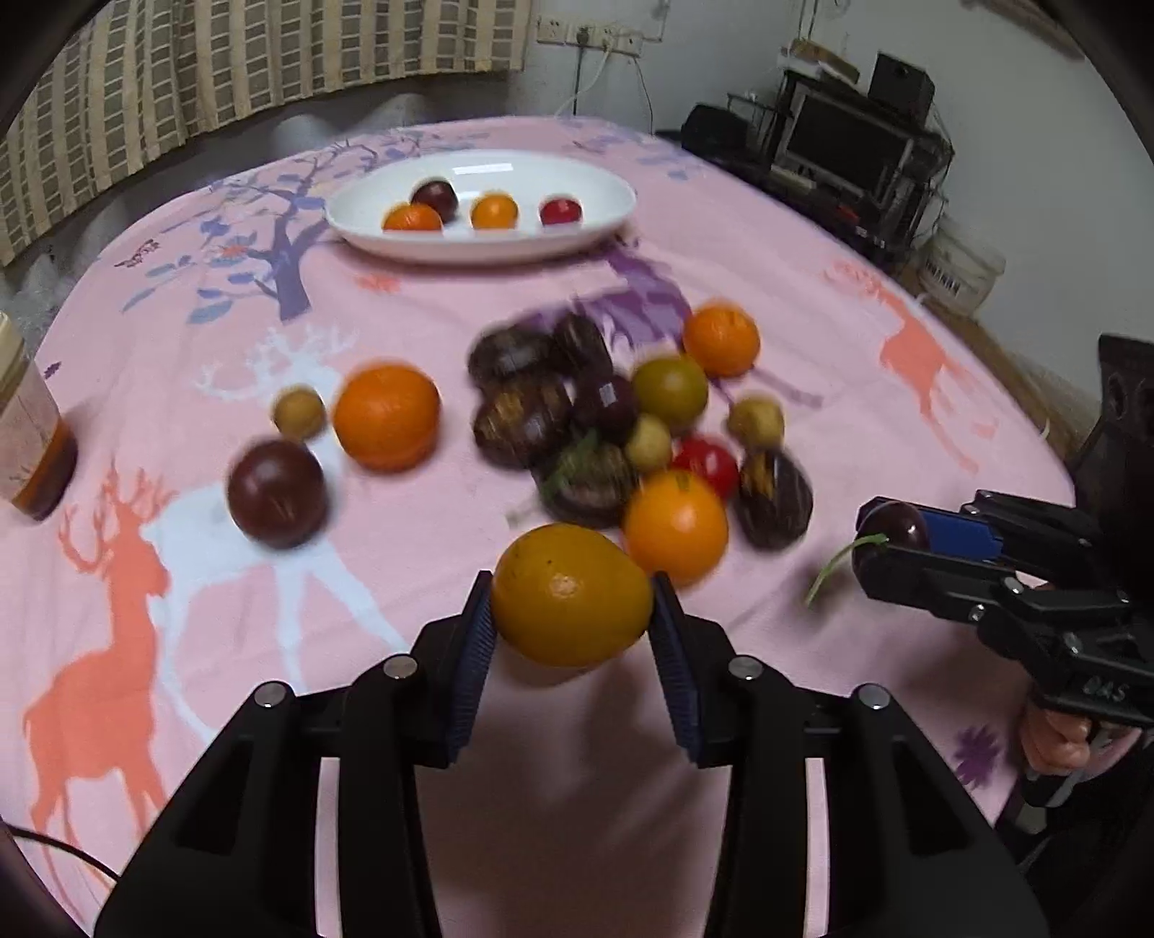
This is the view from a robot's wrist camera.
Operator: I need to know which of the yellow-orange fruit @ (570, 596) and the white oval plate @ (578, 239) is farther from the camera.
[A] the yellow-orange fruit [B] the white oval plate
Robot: B
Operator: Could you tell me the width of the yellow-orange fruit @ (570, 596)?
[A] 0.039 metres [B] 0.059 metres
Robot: A
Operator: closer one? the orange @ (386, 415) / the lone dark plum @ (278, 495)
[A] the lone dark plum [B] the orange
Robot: A
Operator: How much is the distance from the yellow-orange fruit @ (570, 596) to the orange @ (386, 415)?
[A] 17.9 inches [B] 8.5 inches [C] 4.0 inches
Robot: C
